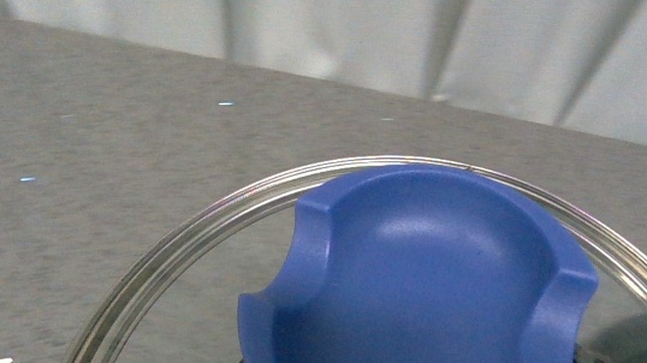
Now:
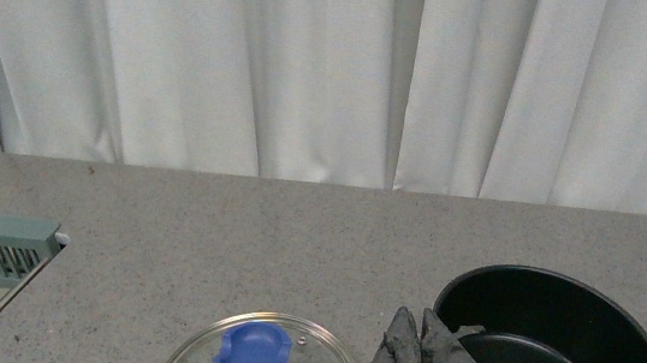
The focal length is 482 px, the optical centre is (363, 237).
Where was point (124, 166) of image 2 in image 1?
[12, 21]
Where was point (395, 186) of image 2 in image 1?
[435, 97]
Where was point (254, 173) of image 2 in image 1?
[219, 55]
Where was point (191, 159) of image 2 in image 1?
[120, 22]
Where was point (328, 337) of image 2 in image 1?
out of view
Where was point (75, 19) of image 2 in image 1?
out of view
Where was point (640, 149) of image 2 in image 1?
out of view
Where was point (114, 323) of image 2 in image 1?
out of view
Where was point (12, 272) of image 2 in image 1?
out of view
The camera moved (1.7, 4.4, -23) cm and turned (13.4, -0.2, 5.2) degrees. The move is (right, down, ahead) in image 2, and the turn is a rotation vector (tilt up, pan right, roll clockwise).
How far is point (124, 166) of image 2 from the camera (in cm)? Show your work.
Same point in image 1: (12, 21)
Lens distortion: small
Without the rotation = (12, 21) rotated by (-13.4, 0.2, -5.2) degrees = (25, 175)
Disparity in x = 25 - 124 = -99 px
Pixels from centre = 25 - 363 = -338 px
Depth = (focal length · move right - pixels from centre · move ahead) / disparity = (482 · 1.7 - (-338) · (-23)) / (-99) = (819.4 - 7774) / (-99) = -6954.6 / (-99) = 70.2 cm
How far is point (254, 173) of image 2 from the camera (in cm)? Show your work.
Same point in image 1: (219, 55)
Lens distortion: small
Without the rotation = (219, 55) rotated by (-13.4, 0.2, -5.2) degrees = (218, 188)
Disparity in x = 218 - 254 = -36 px
Pixels from centre = 218 - 363 = -145 px
Depth = (focal length · move right - pixels from centre · move ahead) / disparity = (482 · 1.7 - (-145) · (-23)) / (-36) = (819.4 - 3335) / (-36) = -2515.6 / (-36) = 69.9 cm
